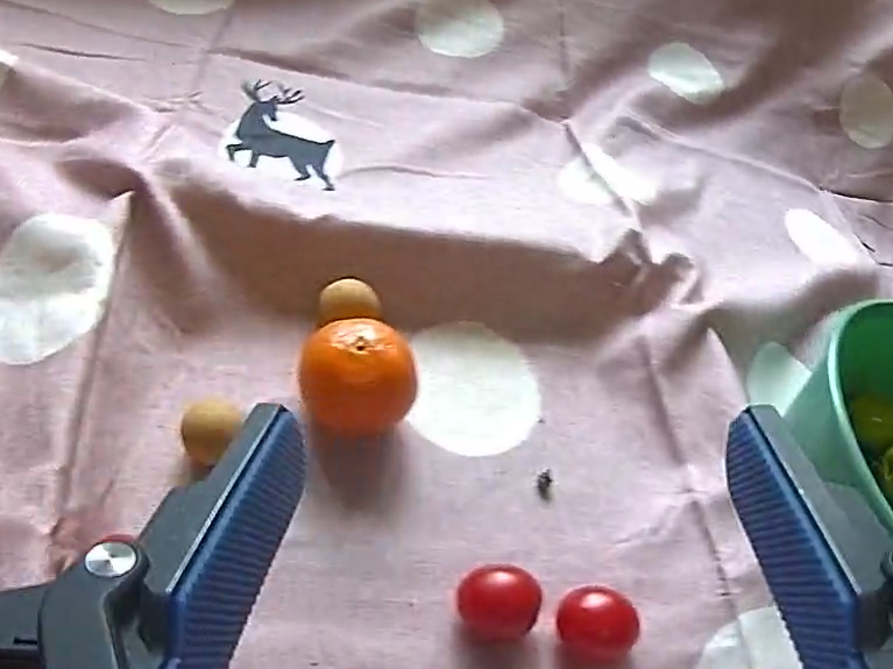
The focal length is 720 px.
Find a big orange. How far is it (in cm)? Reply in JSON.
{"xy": [356, 375], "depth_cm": 24.6}
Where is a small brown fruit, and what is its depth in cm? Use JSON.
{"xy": [348, 301], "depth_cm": 28.8}
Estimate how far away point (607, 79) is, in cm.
53.2
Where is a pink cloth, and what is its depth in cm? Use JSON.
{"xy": [57, 78], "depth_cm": 31.6}
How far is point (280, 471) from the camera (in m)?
0.10
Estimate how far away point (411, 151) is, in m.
0.41
